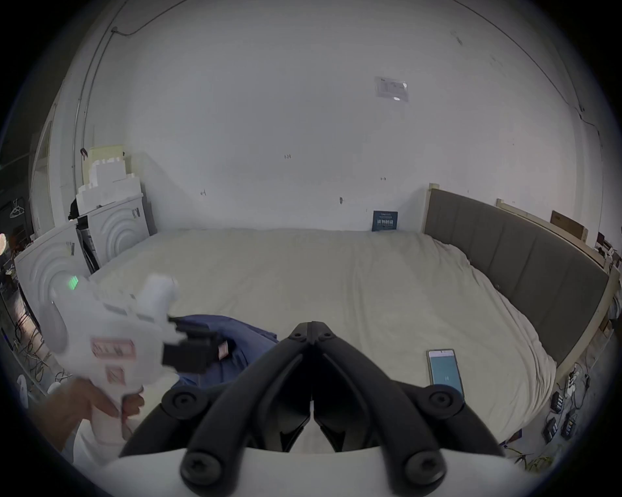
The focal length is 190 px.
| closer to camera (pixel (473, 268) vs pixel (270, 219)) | pixel (473, 268) |
